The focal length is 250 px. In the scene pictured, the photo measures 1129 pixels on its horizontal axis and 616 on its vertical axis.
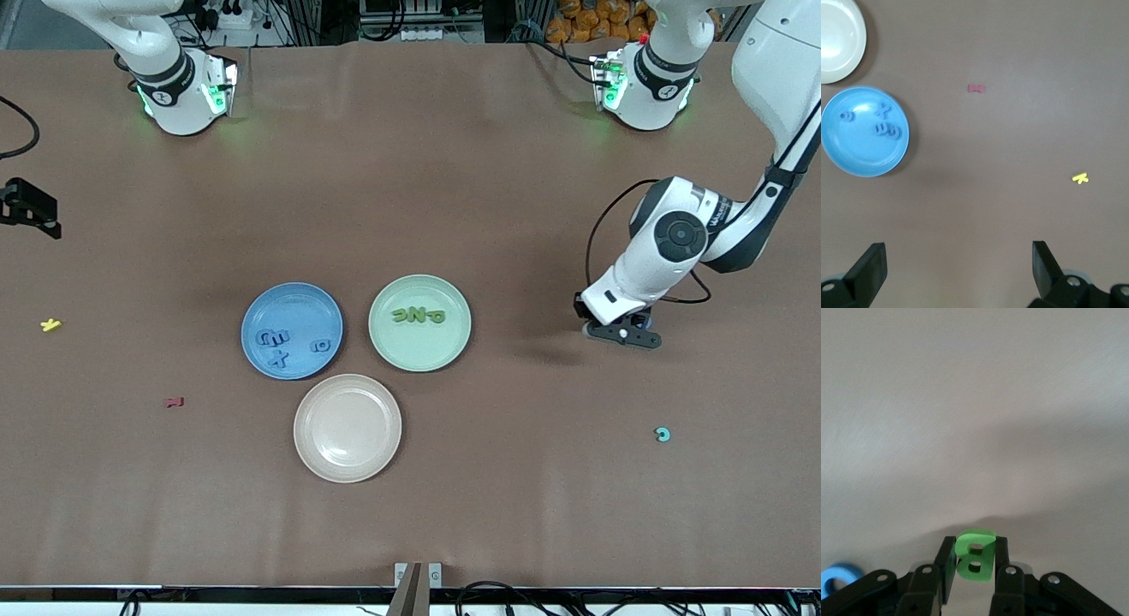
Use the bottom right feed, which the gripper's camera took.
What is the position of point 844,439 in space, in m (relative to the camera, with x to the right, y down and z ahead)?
(-0.089, -0.016, 0.176)

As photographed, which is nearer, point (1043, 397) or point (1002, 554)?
point (1002, 554)

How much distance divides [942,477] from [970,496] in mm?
24

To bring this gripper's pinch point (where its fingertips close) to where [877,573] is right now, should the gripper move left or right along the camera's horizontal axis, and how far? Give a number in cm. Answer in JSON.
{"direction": "left", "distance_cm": 4.6}

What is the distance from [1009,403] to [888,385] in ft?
0.27

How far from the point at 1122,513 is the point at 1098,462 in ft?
0.14

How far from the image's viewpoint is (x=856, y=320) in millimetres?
167

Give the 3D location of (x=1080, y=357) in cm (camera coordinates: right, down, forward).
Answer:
(7.1, -7.0, 16.2)

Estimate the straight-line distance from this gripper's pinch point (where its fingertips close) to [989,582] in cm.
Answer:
3.1

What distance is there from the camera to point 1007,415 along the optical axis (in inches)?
6.62

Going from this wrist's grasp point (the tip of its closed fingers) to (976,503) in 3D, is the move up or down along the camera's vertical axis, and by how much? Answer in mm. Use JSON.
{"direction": "up", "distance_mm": 35}

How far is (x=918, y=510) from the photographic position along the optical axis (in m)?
0.18

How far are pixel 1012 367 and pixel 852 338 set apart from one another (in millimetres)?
108

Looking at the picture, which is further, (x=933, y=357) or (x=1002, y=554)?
(x=933, y=357)

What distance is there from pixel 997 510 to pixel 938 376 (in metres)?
0.10

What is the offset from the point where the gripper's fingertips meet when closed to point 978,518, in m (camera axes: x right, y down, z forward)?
(0.003, -0.024, 0.012)

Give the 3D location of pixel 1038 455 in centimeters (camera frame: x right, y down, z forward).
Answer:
(4.4, -0.4, 17.0)

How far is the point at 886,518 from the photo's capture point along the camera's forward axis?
18.0cm

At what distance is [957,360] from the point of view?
0.546ft

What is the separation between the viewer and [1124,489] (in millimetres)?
169

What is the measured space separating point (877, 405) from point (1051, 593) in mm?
152

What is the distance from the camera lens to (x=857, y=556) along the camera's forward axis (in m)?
0.18

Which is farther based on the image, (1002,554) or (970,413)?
(970,413)

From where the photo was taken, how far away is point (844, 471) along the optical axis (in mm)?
178

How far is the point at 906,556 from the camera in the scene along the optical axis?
182 mm
